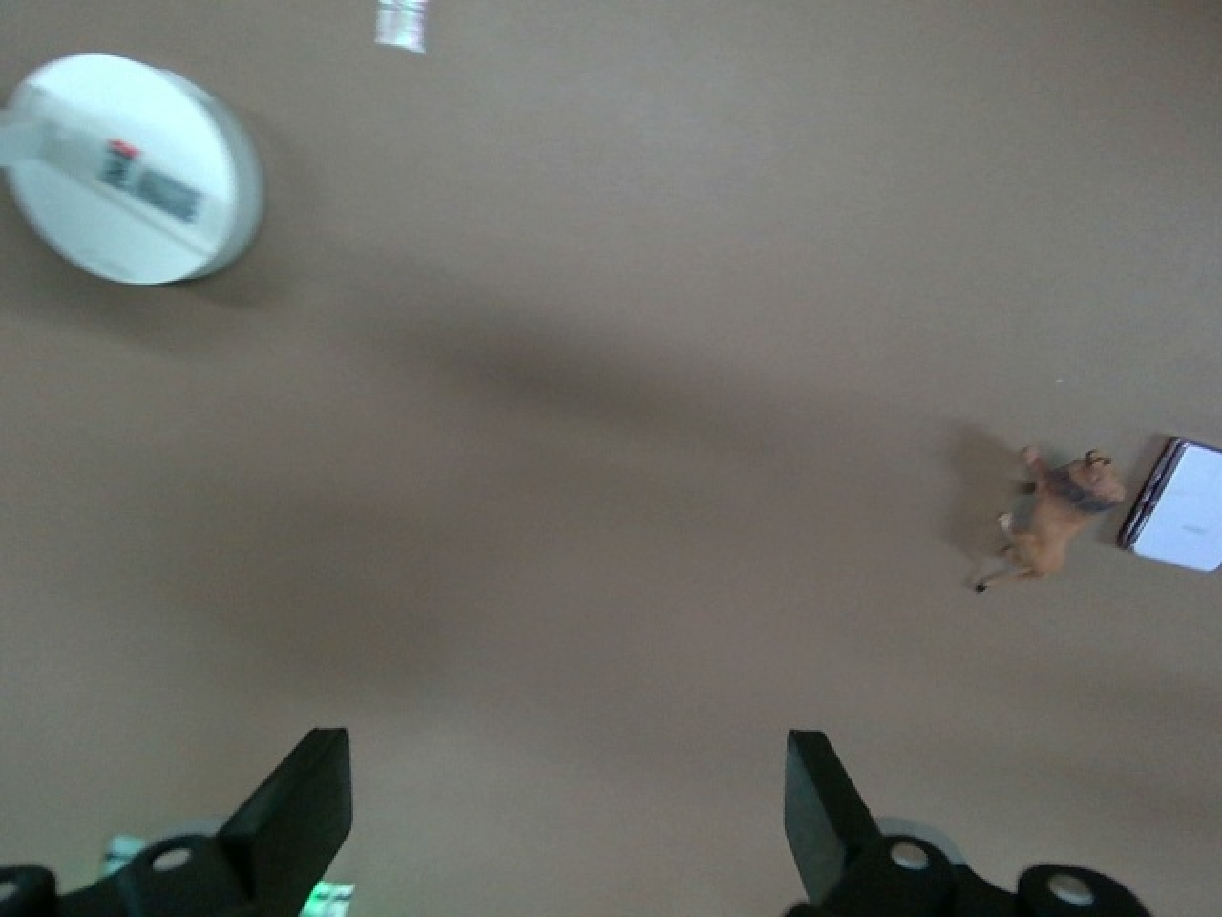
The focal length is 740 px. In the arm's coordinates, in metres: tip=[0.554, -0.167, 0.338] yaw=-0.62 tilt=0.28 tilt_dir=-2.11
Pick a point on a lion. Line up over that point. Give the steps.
Lion: at (1054, 512)
Going straight down, the gripper lands at: (586, 374)
Gap right in the picture ≈ 0.299 m
Gap up in the picture ≈ -0.087 m
Picture right, in the arm's axes = (cos(yaw), sin(yaw)) = (cos(-0.62), sin(-0.62)) = (0.814, -0.581)
Picture up, in the arm's axes = (-sin(yaw), cos(yaw)) = (0.581, 0.814)
Move = gap right × picture right + gap up × picture up = 0.299 × (0.814, -0.581) + (-0.087) × (0.581, 0.814) = (0.193, -0.245) m
Goal = tip + move = (0.554, -0.167) + (0.193, -0.245) = (0.747, -0.412) m
Distance to move = √(0.193² + (-0.245)²) = 0.312 m
Lined up before the move (within 0.02 m)? 0.312 ≥ 0.02, so no
